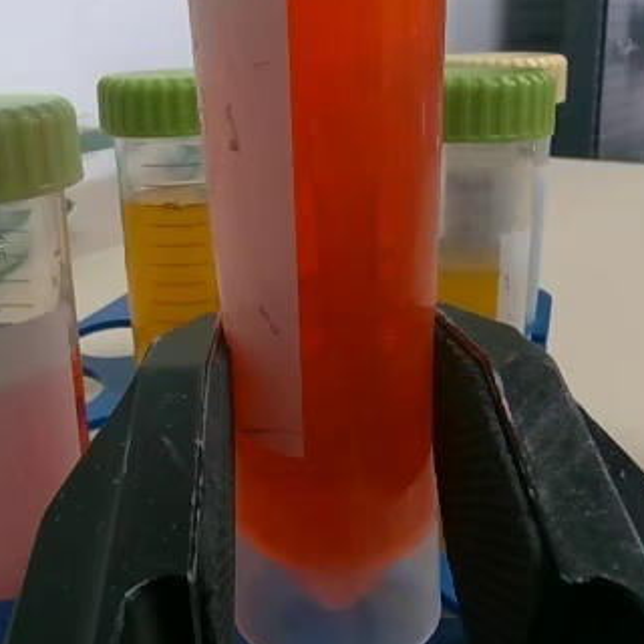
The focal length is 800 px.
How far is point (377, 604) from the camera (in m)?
0.099
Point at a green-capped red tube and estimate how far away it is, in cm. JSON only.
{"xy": [325, 226], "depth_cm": 8.0}
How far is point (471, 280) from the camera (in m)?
0.153
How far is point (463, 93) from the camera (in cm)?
14.2
